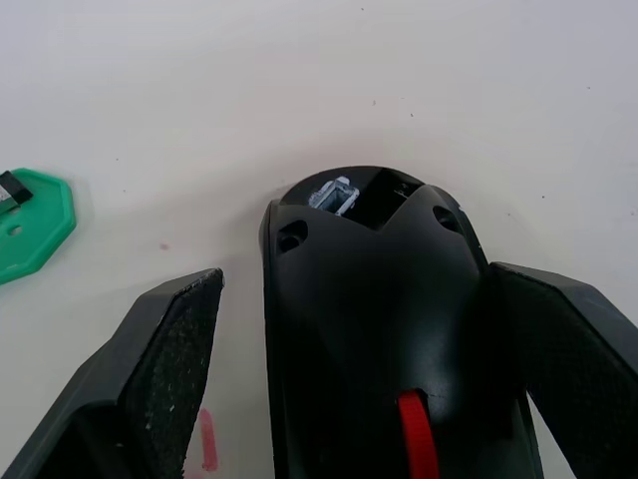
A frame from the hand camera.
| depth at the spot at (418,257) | 93 millimetres |
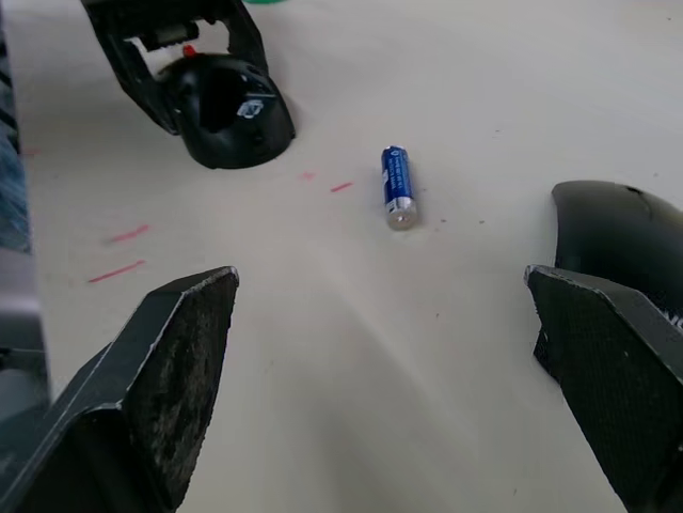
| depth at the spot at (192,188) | 207 millimetres |
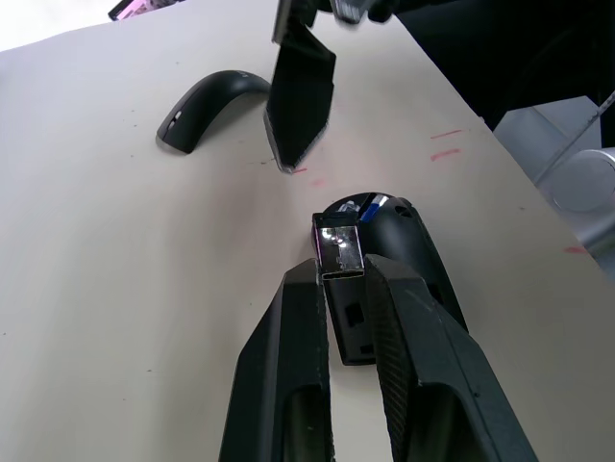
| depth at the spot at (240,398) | 60 millimetres |
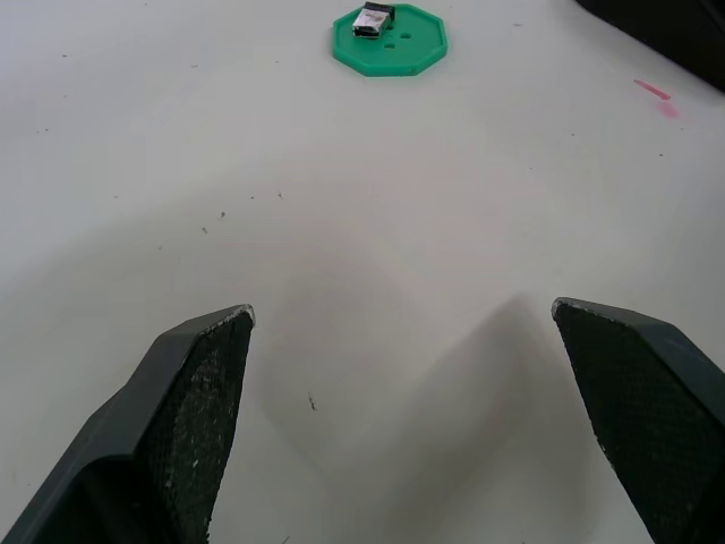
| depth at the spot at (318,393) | 100 millimetres |
